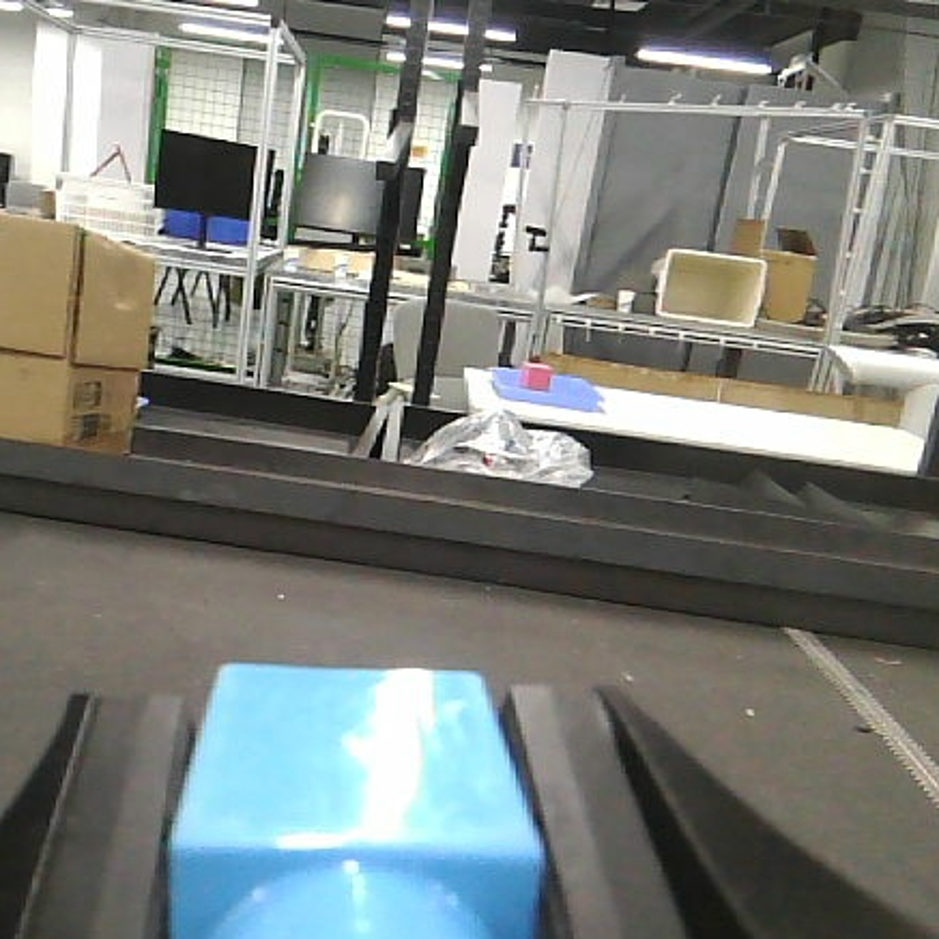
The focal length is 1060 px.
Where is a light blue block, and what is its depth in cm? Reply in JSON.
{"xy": [353, 806], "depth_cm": 8.7}
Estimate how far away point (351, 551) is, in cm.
104.3
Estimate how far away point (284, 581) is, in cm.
97.8
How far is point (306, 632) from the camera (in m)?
0.876
